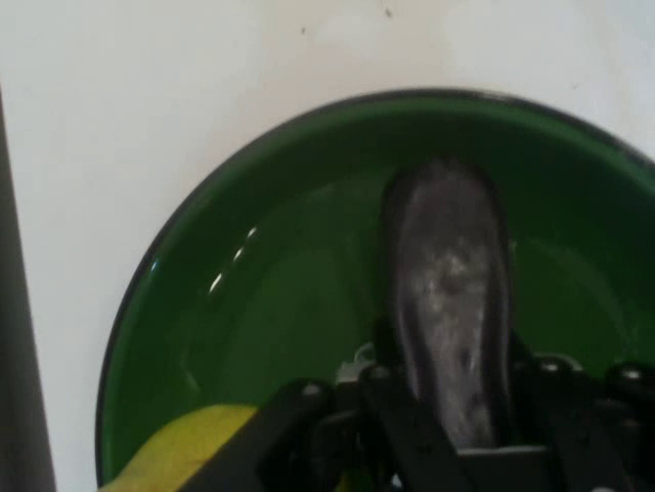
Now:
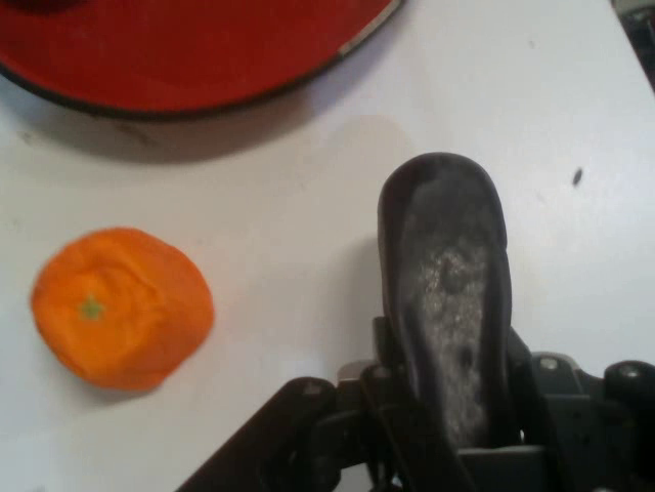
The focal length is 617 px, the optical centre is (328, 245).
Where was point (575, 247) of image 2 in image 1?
out of view
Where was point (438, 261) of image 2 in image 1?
moved
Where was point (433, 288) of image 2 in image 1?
moved
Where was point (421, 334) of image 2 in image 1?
moved
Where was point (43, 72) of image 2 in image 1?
out of view
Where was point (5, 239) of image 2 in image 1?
out of view
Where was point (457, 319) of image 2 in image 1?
moved
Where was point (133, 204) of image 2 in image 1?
out of view
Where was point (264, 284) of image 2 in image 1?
out of view
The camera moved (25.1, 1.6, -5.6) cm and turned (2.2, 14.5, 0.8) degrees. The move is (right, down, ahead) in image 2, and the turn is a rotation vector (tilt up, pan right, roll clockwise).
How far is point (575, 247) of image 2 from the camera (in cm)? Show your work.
Match in image 1: out of view, so can't triangulate
Depth ≈ 25.2 cm
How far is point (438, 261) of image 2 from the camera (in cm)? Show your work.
Match in image 1: it moved, so can't triangulate
Depth ≈ 16.3 cm
